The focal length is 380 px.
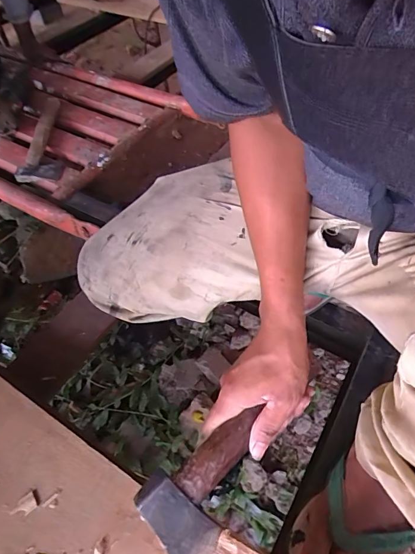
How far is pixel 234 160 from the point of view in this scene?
408 mm

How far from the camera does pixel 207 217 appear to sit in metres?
0.48

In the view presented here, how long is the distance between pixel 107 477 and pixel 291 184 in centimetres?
38.5

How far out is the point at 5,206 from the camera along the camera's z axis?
1.80m

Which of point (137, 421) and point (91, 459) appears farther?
point (137, 421)

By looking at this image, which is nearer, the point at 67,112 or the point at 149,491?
the point at 149,491

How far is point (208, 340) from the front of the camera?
5.219 feet

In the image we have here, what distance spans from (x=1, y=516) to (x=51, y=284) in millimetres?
1636

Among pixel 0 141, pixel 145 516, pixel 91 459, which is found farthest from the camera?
pixel 0 141

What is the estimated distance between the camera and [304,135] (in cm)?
22.6

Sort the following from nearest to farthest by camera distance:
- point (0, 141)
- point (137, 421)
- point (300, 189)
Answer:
point (300, 189), point (0, 141), point (137, 421)

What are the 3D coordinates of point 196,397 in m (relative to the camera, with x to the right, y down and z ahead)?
(-0.040, 0.443, 1.429)

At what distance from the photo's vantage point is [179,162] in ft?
7.31

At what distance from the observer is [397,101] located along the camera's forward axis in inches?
6.22

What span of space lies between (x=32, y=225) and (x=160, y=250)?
1518mm

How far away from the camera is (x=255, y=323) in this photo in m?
1.62

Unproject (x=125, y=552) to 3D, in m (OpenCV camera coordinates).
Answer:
(-0.084, 0.280, 0.403)

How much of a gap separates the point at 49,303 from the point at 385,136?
70.66 inches

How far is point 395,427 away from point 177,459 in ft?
4.08

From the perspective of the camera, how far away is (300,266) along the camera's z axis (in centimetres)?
40.4

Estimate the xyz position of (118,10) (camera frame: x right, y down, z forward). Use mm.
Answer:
(-320, -959, 1335)

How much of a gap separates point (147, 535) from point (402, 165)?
0.43m

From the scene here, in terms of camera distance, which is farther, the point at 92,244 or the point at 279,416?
the point at 92,244
